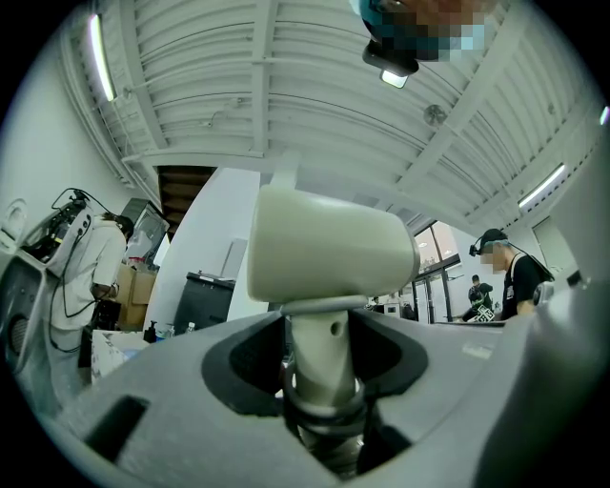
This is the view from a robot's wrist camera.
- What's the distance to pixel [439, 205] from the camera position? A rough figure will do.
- 182cm
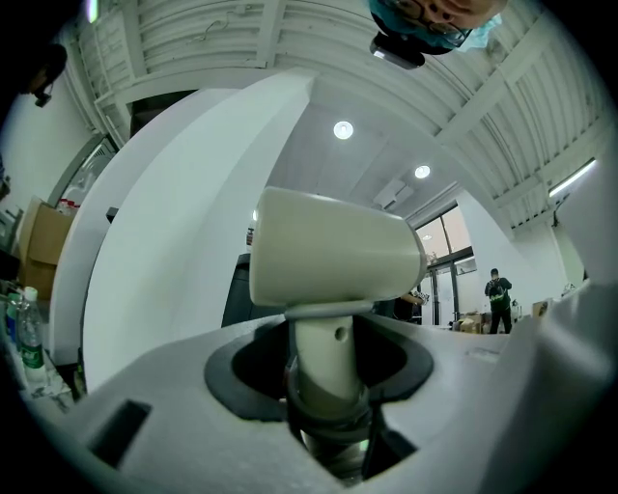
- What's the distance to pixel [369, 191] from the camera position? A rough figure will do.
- 566cm
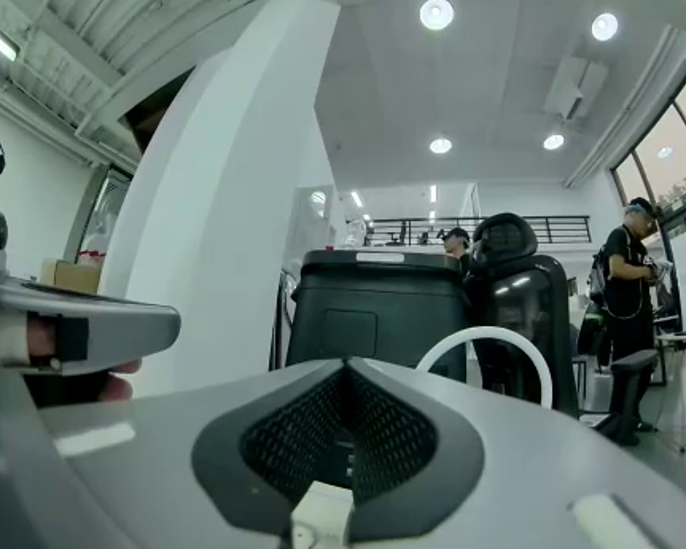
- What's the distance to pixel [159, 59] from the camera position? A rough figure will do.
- 111cm
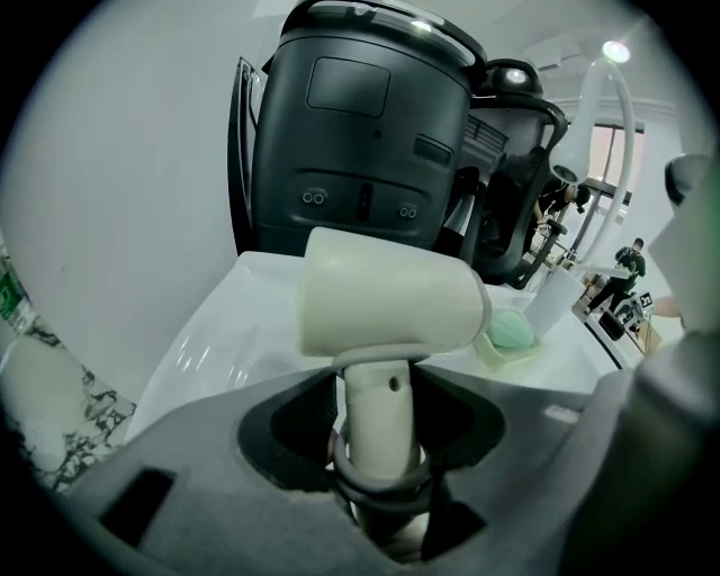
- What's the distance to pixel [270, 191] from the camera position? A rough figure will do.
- 34cm
